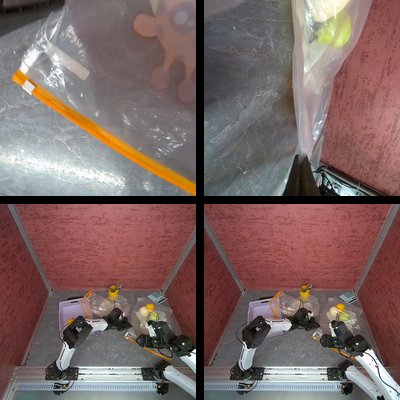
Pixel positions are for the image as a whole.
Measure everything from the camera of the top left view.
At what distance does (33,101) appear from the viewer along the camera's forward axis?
0.845ft

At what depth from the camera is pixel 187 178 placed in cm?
25.1

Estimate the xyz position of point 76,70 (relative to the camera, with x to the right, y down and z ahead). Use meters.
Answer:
(-0.031, -0.035, 0.257)

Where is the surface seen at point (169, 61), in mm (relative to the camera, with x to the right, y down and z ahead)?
(76, -39, 253)

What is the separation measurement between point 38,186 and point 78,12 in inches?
9.64

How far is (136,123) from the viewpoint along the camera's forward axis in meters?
0.253

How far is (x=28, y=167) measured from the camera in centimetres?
25.6

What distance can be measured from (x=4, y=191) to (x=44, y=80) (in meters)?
0.186

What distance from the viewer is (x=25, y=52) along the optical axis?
0.850ft

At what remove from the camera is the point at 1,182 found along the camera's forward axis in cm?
25.7

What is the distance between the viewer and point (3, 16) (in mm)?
138

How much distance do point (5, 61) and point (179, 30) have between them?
0.230 metres

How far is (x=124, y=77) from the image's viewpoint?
0.836 ft

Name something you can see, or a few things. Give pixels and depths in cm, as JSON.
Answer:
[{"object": "orange toy", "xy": [189, 47], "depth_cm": 25.3}, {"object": "white slider", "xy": [29, 86], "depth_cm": 25.1}]

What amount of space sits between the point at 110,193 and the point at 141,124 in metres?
0.095
